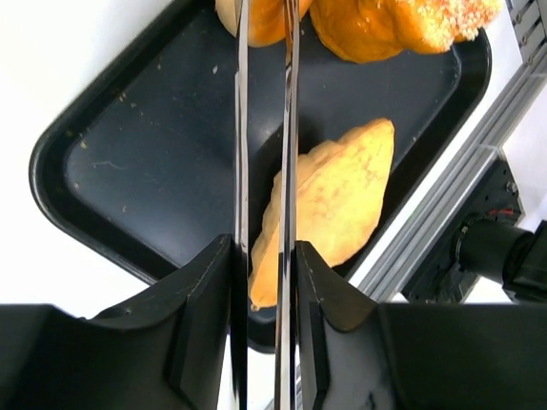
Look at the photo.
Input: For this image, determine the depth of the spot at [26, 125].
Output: 0.201m.
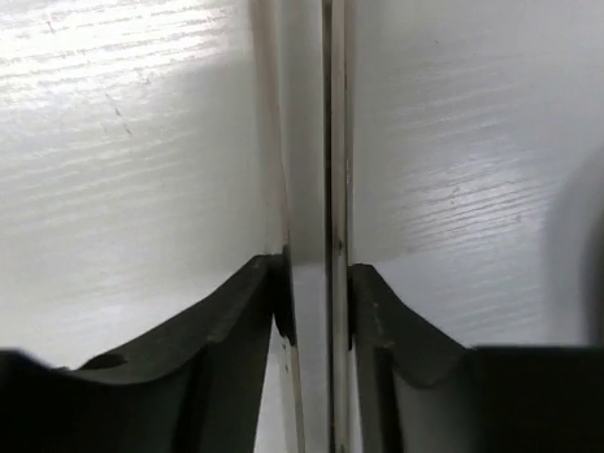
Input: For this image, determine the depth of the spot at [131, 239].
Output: 0.148m.
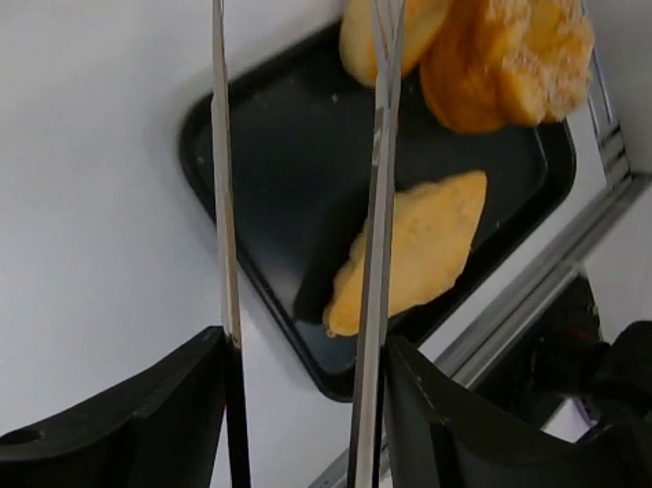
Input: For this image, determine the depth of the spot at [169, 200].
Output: 0.330m.
